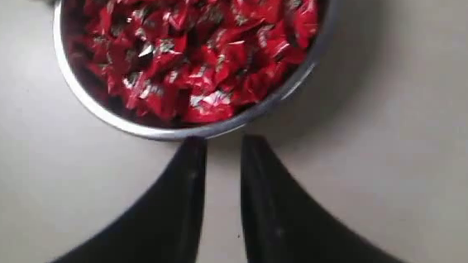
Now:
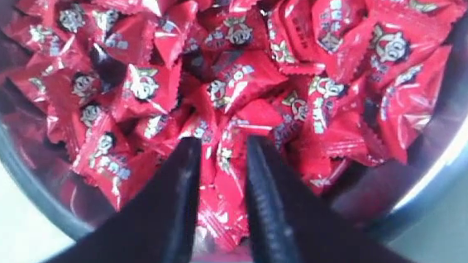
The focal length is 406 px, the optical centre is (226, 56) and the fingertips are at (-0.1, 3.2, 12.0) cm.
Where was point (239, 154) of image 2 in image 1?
[227, 59]
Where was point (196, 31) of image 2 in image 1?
[192, 12]
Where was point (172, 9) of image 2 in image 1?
[177, 3]
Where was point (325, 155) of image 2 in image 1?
[270, 58]
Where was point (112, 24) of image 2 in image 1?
[145, 14]
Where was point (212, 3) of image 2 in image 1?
[199, 0]
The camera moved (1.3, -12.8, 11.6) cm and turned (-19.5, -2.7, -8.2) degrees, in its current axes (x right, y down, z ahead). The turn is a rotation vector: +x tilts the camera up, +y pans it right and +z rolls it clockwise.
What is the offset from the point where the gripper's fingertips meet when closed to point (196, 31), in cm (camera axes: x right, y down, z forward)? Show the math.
Same point in image 1: (192, 12)
Lens distortion: small
Without the rotation = (192, 12) rotated by (19.5, 2.7, 8.2) degrees = (227, -142)
Parallax in y = -142 - 31 = -173 px
Pixels from centre = -142 - 56 = -198 px
Depth = (focal length · move down - pixels from centre · move ahead) / parallax = (406 · (-12.8) - (-198) · 11.6) / (-173) = (-5196.8 - (-2296.8)) / (-173) = -2900 / (-173) = 16.8 cm
Right of the camera = (x - centre x) · depth / focal length = (196 - 226) · 16.8 / 406 = -1.2 cm
Down from the camera = (y - centre y) · depth / focal length = (31 - 56) · 16.8 / 406 = -1.0 cm
From the fingertips = (right, down, depth) - fingertips = (-1.2, -1.0, 16.8) - (-0.1, 3.2, 12.0) = (-1.1, -4.2, 4.8) cm
Between the fingers? no
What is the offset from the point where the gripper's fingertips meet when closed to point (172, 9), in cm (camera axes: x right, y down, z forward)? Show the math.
Same point in image 1: (177, 3)
Lens distortion: small
Without the rotation = (177, 3) rotated by (19.5, 2.7, 8.2) degrees = (212, -155)
Parallax in y = -155 - 9 = -164 px
Pixels from centre = -155 - 56 = -211 px
Depth = (focal length · move down - pixels from centre · move ahead) / parallax = (406 · (-12.8) - (-211) · 11.6) / (-164) = (-5196.8 - (-2447.6)) / (-164) = -2749.2 / (-164) = 16.8 cm
Right of the camera = (x - centre x) · depth / focal length = (172 - 226) · 16.8 / 406 = -2.2 cm
Down from the camera = (y - centre y) · depth / focal length = (9 - 56) · 16.8 / 406 = -1.9 cm
From the fingertips = (right, down, depth) - fingertips = (-2.2, -1.9, 16.8) - (-0.1, 3.2, 12.0) = (-2.1, -5.1, 4.8) cm
Between the fingers? no
